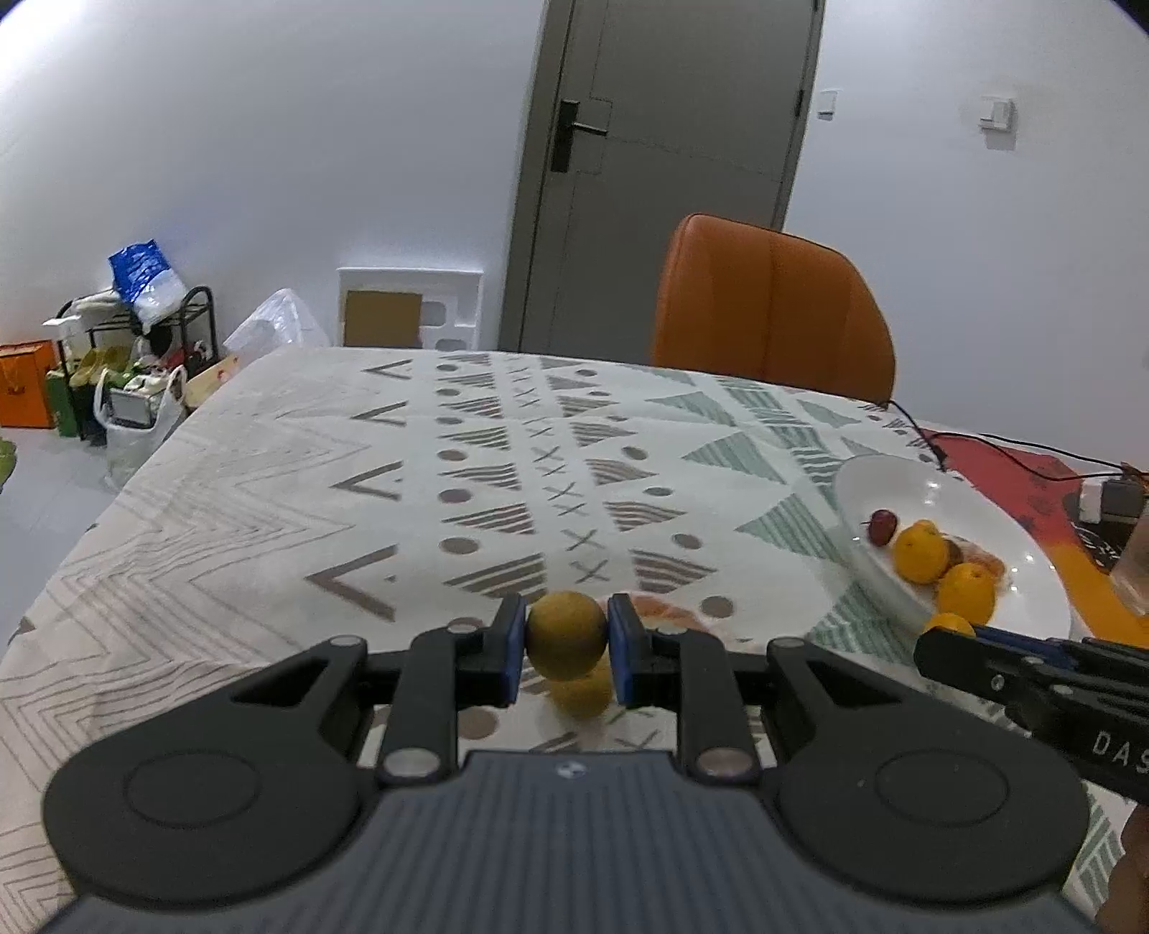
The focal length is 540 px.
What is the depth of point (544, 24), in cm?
113.1
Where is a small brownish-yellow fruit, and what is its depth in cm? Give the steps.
Position in the image: (564, 623)
Edges: (566, 591), (566, 680)
Span in pixels = 680 − 591 = 89 px
Actual span ≈ 2.3 cm
Depth = focal length × actual span / span in pixels = 540 × 2.3 / 89 = 14.0 cm
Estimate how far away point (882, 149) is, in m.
1.05
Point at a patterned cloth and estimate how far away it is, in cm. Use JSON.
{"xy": [377, 494], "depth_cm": 29.0}
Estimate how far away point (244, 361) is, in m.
1.34
